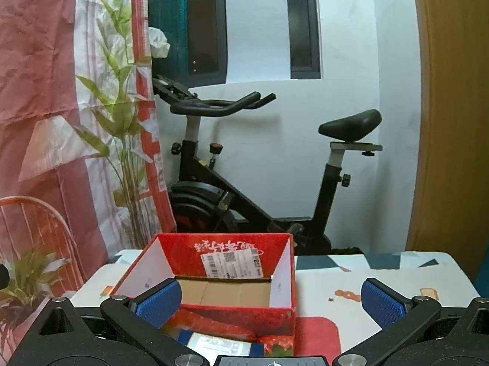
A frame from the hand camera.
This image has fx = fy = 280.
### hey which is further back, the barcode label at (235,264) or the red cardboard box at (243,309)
barcode label

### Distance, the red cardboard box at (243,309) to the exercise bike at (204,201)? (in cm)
80.8

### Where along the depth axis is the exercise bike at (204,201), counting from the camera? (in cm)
111.7

